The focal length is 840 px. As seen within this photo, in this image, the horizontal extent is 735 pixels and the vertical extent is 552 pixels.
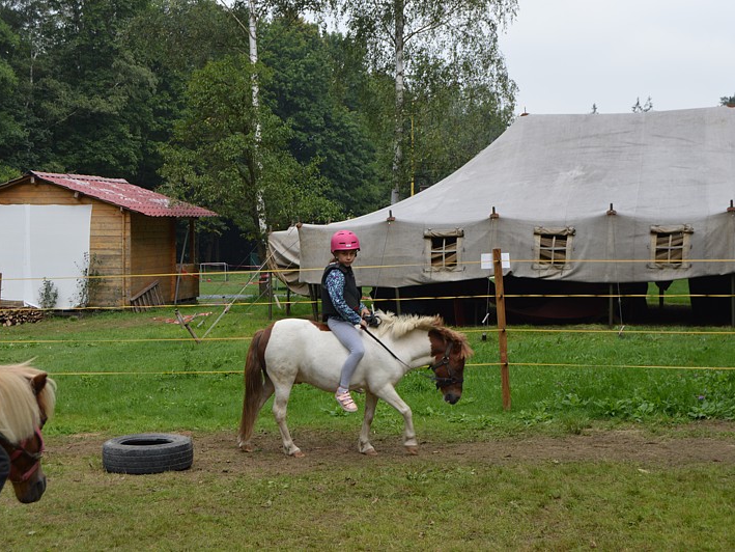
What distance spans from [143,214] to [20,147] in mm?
16150

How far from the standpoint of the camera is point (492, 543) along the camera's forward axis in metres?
5.19

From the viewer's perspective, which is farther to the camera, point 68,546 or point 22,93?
point 22,93

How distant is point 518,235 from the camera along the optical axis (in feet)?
54.8

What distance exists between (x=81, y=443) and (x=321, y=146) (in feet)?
137

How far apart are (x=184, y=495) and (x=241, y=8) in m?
23.9

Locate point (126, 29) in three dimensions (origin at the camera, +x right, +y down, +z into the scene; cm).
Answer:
(-1014, -1039, 3576)

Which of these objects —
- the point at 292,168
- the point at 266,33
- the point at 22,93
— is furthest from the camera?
the point at 266,33

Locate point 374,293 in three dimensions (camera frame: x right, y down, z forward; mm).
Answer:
(158, 370, 18281)

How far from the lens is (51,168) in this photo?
35.8 meters

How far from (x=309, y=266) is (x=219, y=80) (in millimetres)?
7360

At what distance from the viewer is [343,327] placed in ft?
25.0

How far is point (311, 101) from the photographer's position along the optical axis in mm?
50266

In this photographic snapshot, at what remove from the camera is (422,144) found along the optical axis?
26730 mm

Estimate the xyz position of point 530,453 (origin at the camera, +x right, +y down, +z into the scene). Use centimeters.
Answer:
(143, 156, 740)

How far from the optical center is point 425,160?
27.1 metres

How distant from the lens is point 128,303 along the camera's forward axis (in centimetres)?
2200

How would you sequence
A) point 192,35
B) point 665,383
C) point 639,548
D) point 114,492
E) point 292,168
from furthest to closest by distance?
point 192,35
point 292,168
point 665,383
point 114,492
point 639,548

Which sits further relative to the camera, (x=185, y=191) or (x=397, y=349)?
(x=185, y=191)

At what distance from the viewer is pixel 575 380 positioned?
1017cm

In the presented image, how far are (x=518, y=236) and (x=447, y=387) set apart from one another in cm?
947

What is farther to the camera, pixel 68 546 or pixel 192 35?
pixel 192 35

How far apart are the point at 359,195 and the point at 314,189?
1033 inches
